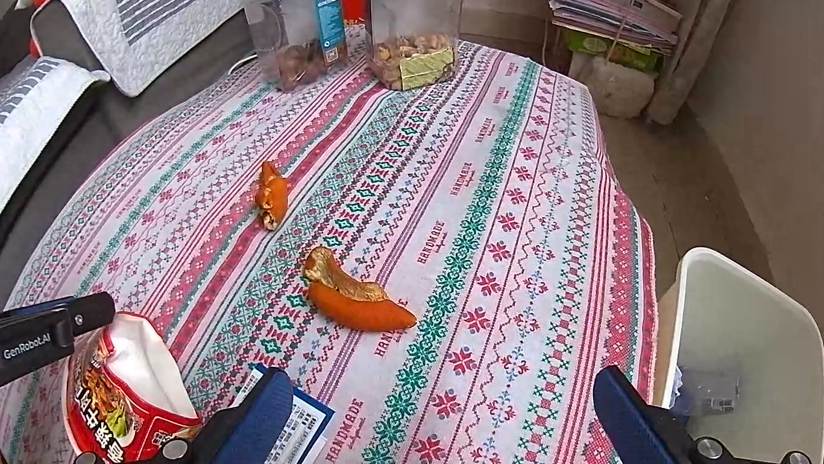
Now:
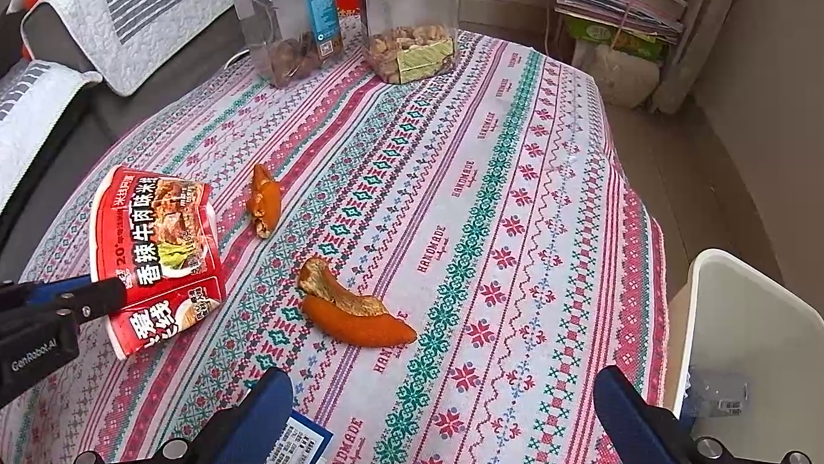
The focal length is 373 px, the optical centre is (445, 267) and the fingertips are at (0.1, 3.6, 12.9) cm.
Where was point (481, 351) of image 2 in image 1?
[478, 337]
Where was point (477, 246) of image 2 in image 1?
[473, 240]
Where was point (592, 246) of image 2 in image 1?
[583, 242]
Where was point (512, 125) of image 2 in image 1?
[508, 129]
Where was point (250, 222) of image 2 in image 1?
[257, 215]
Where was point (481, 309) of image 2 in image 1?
[477, 298]
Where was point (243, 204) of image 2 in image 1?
[251, 199]
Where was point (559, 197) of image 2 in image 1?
[552, 196]
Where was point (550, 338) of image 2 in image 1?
[543, 326]
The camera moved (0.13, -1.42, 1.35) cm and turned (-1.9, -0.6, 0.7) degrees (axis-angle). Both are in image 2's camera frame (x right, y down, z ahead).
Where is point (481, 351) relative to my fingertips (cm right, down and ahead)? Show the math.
Same point in image 1: (478, 337)
Lens distortion: small
With the camera's turn undone = (478, 337) rotated by (1.9, 0.6, -0.7) degrees = (483, 324)
Disparity in y = 324 - 351 = -27 px
Pixels from centre = 324 - 267 = 57 px
Depth = (focal length * move down - pixels from centre * move ahead) / disparity = (373 * (-1.42) - 57 * 1.35) / (-27) = (-529.66 - 76.95) / (-27) = -606.61 / (-27) = 22.5 cm
Right of the camera = (x - centre x) * depth / focal length = (481 - 445) * 22.5 / 373 = 2.2 cm
Down from the camera = (y - centre y) * depth / focal length = (351 - 267) * 22.5 / 373 = 5.1 cm
Offset = (right, down, depth) - fingertips = (2.2, 5.1, 22.5) - (0.1, 3.6, 12.9) = (2.1, 1.5, 9.6) cm
Would the fingertips close on that exact spot? no
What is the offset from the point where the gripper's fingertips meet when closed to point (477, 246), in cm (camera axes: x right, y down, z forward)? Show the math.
Same point in image 1: (473, 240)
Lens distortion: small
With the camera's turn undone = (473, 240) rotated by (1.9, 0.6, -0.7) degrees = (477, 227)
Disparity in y = 227 - 246 = -19 px
Pixels from centre = 227 - 267 = -40 px
Depth = (focal length * move down - pixels from centre * move ahead) / disparity = (373 * (-1.42) - (-40) * 1.35) / (-19) = (-529.66 - (-54)) / (-19) = -475.66 / (-19) = 25.0 cm
Right of the camera = (x - centre x) * depth / focal length = (477 - 445) * 25.0 / 373 = 2.1 cm
Down from the camera = (y - centre y) * depth / focal length = (246 - 267) * 25.0 / 373 = -1.4 cm
Offset = (right, down, depth) - fingertips = (2.1, -1.4, 25.0) - (0.1, 3.6, 12.9) = (2.0, -5.0, 12.1) cm
Would the fingertips close on that exact spot? no
